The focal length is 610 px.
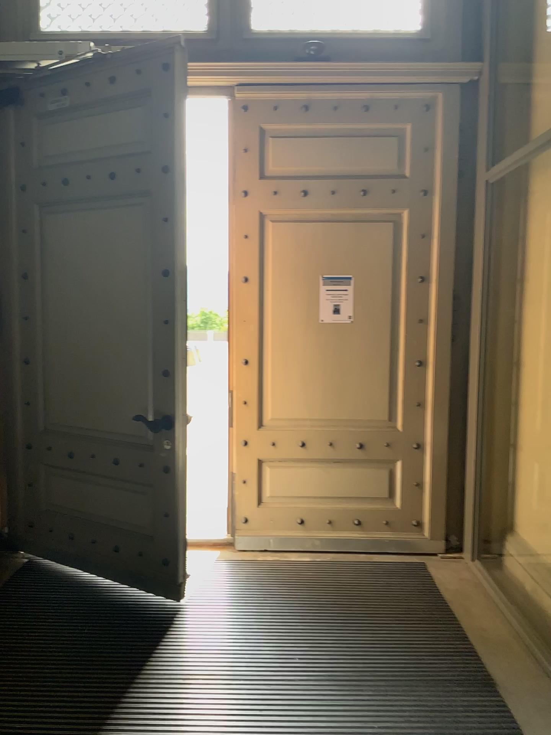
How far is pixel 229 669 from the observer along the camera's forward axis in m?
2.65

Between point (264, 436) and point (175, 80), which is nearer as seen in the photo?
point (175, 80)

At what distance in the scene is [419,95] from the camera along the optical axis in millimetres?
3691

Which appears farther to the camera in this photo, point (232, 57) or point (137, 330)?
point (232, 57)

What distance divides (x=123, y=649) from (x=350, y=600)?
120cm

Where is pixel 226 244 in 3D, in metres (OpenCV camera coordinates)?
(-0.30, -0.73, 3.85)

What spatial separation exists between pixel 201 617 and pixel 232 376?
1.43m

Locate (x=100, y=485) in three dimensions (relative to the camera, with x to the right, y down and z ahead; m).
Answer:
(-1.00, 0.72, 3.53)

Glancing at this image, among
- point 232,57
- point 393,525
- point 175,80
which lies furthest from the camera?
point 393,525

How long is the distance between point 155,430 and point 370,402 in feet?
4.58

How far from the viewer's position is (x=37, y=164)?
3627 mm

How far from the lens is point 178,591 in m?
3.28

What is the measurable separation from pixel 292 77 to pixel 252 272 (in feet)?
3.89

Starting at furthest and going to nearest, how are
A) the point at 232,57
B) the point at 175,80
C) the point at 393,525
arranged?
the point at 393,525
the point at 232,57
the point at 175,80

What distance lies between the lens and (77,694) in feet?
8.05

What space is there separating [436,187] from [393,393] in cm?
130

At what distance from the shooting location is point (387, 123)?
373cm

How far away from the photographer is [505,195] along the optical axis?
364cm

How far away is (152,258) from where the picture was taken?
10.5 ft

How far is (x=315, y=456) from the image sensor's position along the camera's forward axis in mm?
3920

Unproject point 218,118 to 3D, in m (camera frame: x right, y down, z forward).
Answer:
(-0.34, -1.48, 3.75)

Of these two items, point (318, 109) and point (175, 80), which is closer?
point (175, 80)

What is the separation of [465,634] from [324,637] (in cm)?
68
